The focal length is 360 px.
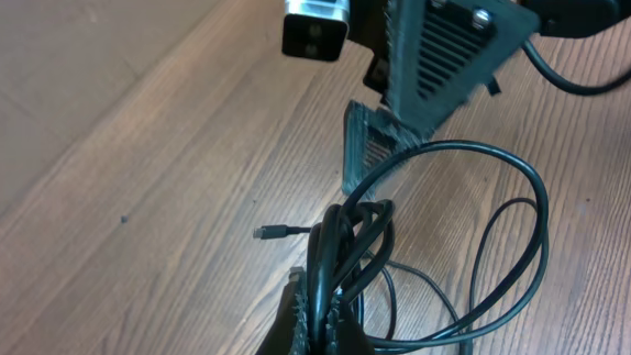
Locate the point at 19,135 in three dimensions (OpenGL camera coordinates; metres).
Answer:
(-0.387, 0.054, -0.473)

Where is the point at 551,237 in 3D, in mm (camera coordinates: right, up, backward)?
(254, -65, -376)

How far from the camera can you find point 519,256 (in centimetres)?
37.0

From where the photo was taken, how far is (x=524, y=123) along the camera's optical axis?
1.468 feet

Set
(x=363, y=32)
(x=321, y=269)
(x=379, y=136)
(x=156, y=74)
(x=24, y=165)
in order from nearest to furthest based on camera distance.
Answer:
1. (x=321, y=269)
2. (x=363, y=32)
3. (x=379, y=136)
4. (x=24, y=165)
5. (x=156, y=74)

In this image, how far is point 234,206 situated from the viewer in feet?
1.46

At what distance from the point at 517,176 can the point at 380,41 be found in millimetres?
282

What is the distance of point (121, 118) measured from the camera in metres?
0.55

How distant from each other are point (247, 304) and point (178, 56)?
0.43 metres

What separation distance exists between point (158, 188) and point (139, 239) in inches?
2.77

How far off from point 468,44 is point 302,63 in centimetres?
42.0

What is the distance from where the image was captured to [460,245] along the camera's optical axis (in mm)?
385

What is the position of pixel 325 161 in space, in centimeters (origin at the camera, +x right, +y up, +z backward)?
(1.4, 2.1, -46.0)

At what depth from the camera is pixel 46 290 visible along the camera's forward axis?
426mm

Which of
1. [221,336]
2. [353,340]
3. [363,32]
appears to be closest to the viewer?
[353,340]

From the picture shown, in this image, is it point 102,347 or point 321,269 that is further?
point 102,347

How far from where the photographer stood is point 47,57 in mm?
465

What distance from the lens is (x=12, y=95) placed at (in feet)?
1.47

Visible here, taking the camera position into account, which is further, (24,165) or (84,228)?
(24,165)

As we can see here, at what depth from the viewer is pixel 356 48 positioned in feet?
1.80

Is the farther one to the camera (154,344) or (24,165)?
(24,165)

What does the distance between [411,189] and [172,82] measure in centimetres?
40.3

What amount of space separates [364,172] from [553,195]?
284 mm
